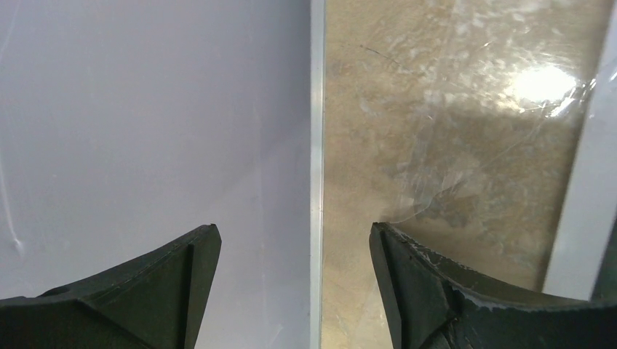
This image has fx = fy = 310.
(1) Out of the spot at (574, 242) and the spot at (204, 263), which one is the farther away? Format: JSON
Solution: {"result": "spot at (204, 263)"}
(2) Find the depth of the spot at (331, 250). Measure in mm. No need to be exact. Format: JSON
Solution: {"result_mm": 177}
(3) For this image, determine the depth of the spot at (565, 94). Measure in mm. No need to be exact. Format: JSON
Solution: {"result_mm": 95}
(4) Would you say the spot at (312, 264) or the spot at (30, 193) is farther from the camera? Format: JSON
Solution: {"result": "spot at (312, 264)"}
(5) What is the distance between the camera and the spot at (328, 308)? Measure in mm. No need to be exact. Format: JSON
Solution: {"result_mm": 191}
